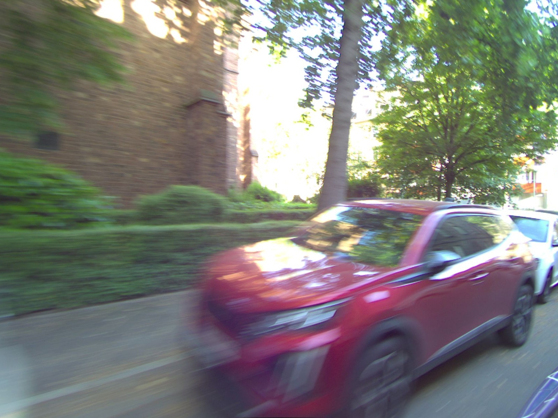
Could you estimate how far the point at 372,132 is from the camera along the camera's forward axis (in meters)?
16.4

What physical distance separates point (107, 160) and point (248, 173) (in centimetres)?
1500

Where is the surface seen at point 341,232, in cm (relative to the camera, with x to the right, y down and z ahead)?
(61, 22, 336)

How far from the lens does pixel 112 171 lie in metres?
11.8

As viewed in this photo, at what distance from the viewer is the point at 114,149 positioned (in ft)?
38.9

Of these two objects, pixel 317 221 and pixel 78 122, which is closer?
pixel 317 221

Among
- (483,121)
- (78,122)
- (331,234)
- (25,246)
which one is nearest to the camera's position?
(331,234)

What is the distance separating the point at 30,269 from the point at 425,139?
1605cm

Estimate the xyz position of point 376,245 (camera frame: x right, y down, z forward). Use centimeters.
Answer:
(118, 43, 419)

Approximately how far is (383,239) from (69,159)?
34.7ft

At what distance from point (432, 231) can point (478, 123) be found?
14.9 metres

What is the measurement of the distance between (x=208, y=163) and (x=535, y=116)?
479 inches

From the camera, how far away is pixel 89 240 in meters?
4.47

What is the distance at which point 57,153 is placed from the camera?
10782mm

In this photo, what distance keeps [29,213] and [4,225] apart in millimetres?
329

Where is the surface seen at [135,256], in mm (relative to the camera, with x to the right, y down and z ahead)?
(-2012, 645, 4893)

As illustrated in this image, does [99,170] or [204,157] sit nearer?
[99,170]

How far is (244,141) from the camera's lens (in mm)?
26711

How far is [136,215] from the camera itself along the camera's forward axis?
668cm

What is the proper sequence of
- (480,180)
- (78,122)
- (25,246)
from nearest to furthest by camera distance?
(25,246) → (78,122) → (480,180)

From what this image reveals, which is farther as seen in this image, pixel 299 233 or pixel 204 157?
pixel 204 157

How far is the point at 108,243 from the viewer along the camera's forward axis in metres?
4.87

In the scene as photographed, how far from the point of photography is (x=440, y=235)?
3.41 metres
